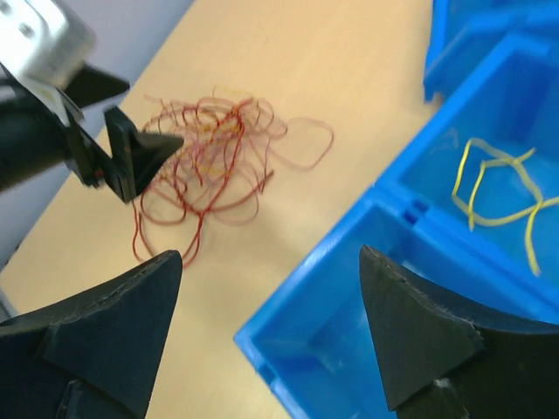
Find the distance between point (366,341) and the camera. I need it in millimeters.
312

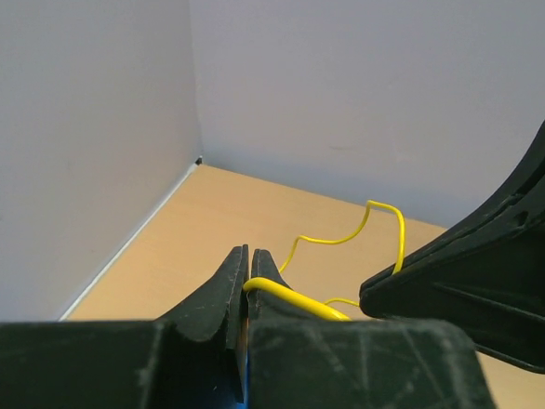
Find the distance between point (70,138) and the camera. I need it in millimeters.
394

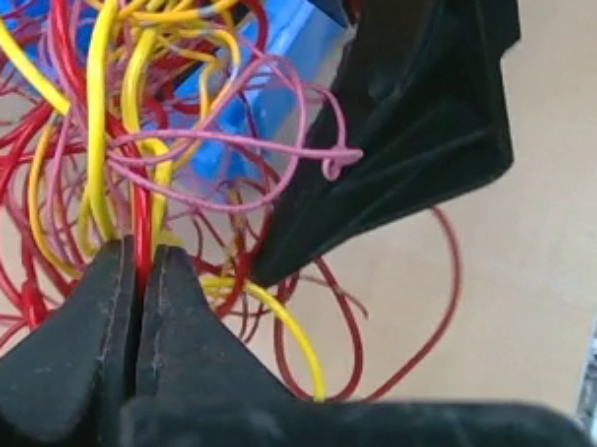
Find the distance between point (119,375) and the camera. I need it in millimeters.
84

